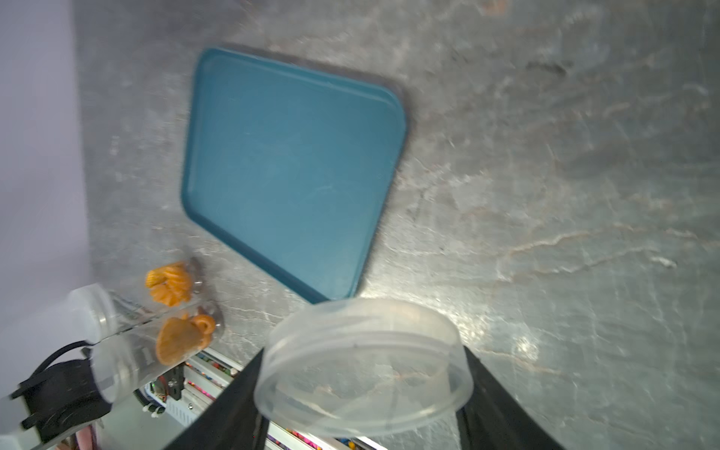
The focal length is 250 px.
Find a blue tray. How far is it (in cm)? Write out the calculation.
Pixel: (296, 135)
Endpoints: (260, 267), (308, 70)
Apparent size = √((308 - 260)² + (267 - 70)²) = 203 px
Real size ≈ 22.7 cm
Depth = focal length · real size / apparent size = 250 · 22.7 / 203 = 28.0 cm
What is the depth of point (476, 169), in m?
0.210
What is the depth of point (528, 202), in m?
0.196
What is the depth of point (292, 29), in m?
0.277
